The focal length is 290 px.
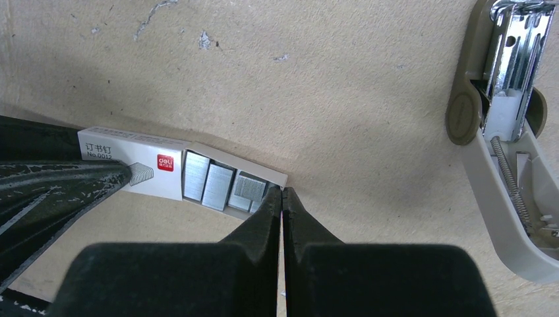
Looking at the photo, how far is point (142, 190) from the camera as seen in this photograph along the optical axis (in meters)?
0.15

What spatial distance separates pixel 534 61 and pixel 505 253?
74mm

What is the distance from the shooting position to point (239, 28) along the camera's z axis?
0.13 m

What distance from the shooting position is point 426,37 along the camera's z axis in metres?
0.13

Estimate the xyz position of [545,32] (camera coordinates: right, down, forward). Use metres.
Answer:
(0.098, -0.049, 0.107)

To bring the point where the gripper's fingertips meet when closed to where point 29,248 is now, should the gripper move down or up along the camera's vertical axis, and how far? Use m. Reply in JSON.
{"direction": "down", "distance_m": 0.020}

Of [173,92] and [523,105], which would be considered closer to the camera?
[523,105]

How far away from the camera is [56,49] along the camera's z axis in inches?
5.53

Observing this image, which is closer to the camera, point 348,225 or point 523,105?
point 523,105

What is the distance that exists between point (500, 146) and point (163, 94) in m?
0.16

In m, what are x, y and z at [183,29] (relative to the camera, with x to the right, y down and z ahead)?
(-0.047, -0.062, 0.132)

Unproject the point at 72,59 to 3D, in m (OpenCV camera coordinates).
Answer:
(-0.107, -0.052, 0.142)

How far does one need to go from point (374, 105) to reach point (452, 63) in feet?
0.12

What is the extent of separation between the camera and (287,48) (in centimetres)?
13.2

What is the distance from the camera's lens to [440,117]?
139 millimetres

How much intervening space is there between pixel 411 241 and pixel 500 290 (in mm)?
71

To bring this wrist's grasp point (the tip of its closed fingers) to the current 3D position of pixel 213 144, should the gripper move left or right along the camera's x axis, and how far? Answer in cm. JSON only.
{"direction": "left", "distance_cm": 3.7}

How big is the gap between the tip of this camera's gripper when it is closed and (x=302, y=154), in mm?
23

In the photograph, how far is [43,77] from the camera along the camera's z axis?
14.7 cm

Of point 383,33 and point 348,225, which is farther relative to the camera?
point 348,225

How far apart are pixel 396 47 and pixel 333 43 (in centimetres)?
2.8

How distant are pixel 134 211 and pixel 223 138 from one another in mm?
79

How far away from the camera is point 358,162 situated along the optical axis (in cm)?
15.3

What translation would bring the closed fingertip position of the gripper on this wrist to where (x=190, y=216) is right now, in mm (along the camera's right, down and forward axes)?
(-57, 18, 27)

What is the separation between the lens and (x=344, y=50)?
130mm
